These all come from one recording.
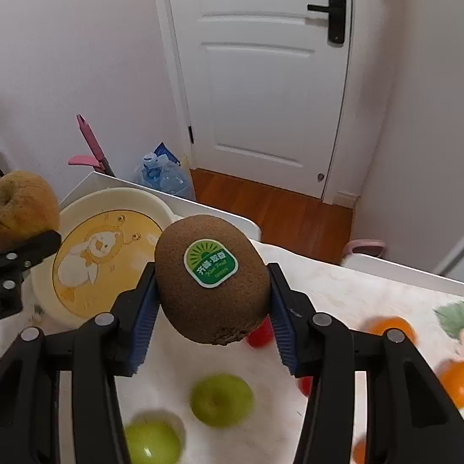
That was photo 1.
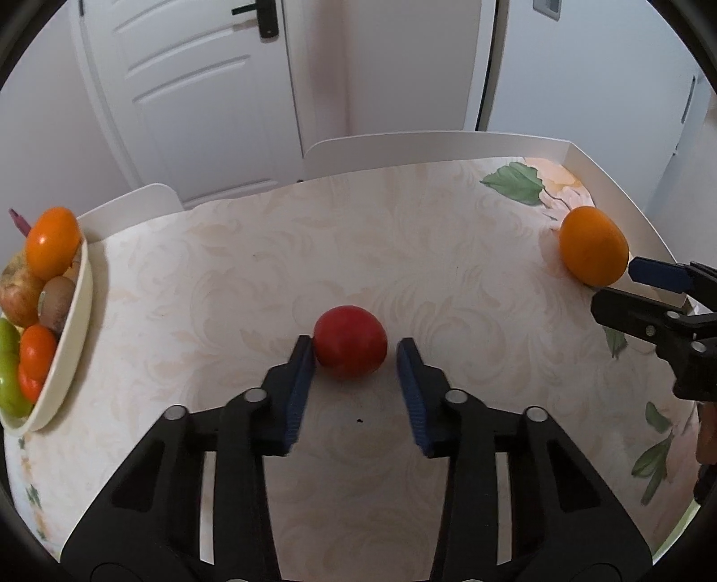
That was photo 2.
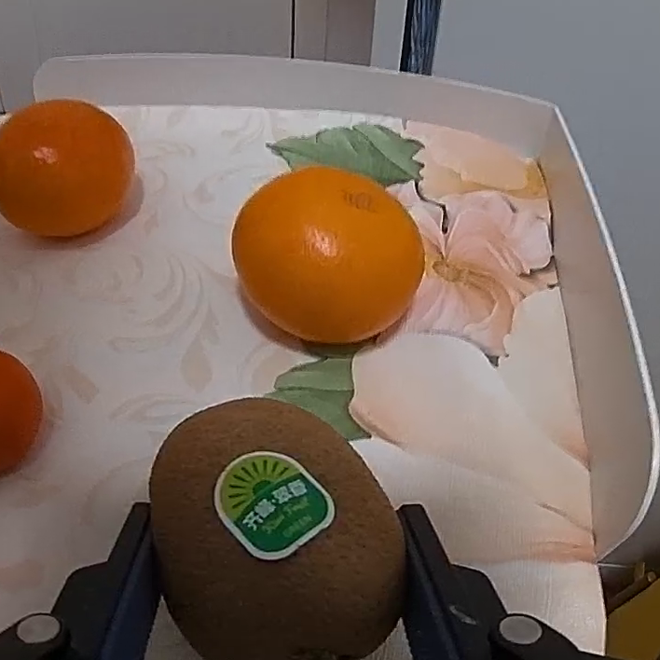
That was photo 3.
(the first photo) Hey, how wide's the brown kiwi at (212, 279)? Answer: I'd put it at 4.6 cm.
